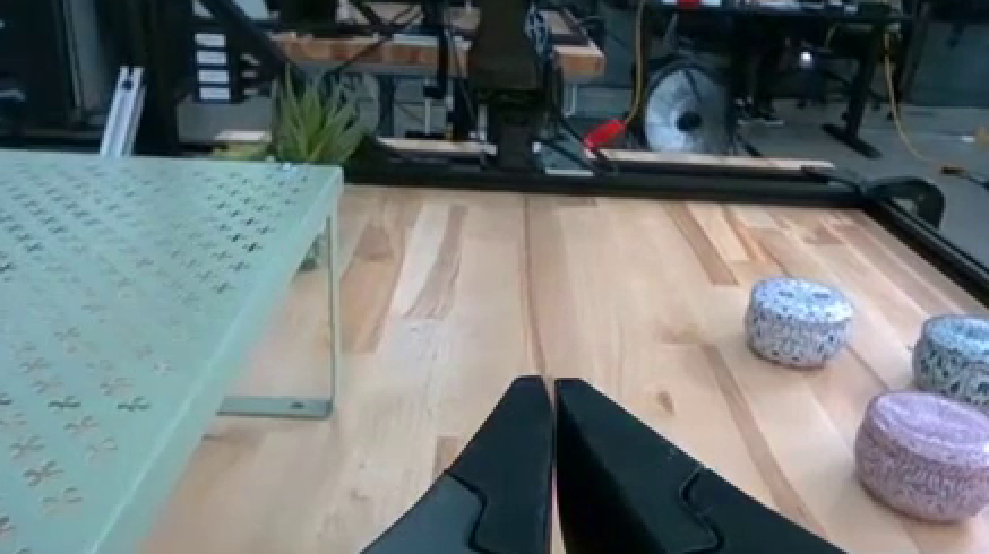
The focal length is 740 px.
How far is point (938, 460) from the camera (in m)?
0.326
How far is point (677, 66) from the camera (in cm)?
341.6
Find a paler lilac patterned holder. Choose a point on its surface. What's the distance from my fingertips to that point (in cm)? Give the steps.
Where the fingertips would meet: at (564, 417), depth ≈ 10.9 cm
Paler lilac patterned holder: at (933, 446), depth ≈ 33.0 cm
Forward = object depth - fingertip depth = 33.0 - 10.9 = 22.1 cm
Right of the fingertips ≈ 18.8 cm
Down from the fingertips ≈ 5.1 cm
Straight-line distance = √(forward² + right² + down²) = √(22.1² + 18.8² + 5.1²) = 29.5 cm
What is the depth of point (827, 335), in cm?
44.8
